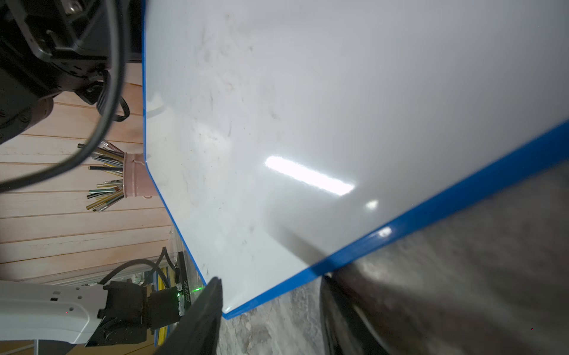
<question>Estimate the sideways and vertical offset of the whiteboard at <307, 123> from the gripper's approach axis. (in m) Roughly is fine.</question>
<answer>Move 0.01 metres right and 0.07 metres up.</answer>
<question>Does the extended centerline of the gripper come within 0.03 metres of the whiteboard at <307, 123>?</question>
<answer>nope</answer>
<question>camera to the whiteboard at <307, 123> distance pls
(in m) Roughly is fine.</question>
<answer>Close to 0.08 metres.</answer>
